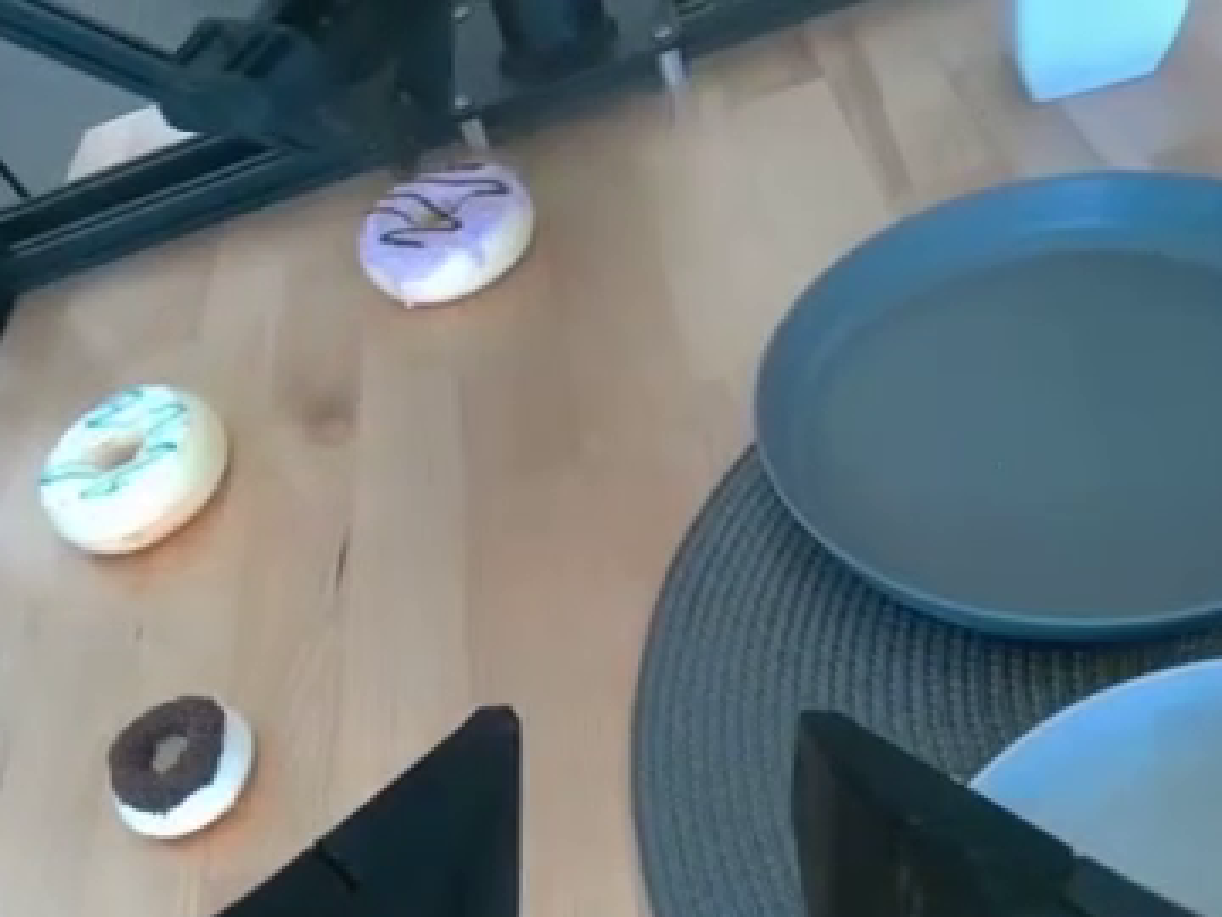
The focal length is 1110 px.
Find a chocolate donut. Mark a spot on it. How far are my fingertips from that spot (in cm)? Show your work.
Where the fingertips would meet: at (663, 799), depth ≈ 10.9 cm
Chocolate donut: at (184, 748), depth ≈ 37.3 cm
Forward = object depth - fingertip depth = 37.3 - 10.9 = 26.4 cm
Right of the fingertips ≈ -13.6 cm
Down from the fingertips ≈ 2.8 cm
Total distance = √(forward² + right² + down²) = √(26.4² + (-13.6)² + 2.8²) = 29.8 cm
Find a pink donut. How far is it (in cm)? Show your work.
Location: (446, 232)
Opposite edges: (366, 274), (524, 195)
Size in the image = √((524 - 366)² + (274 - 195)²) = 177 px
Real size ≈ 8.1 cm
Depth = focal length · real size / size in the image = 1110 · 8.1 / 177 = 50.8 cm
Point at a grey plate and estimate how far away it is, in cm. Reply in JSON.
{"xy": [1111, 392], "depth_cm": 35.5}
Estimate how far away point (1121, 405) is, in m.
0.351
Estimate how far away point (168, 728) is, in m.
0.381
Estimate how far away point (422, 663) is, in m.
0.385
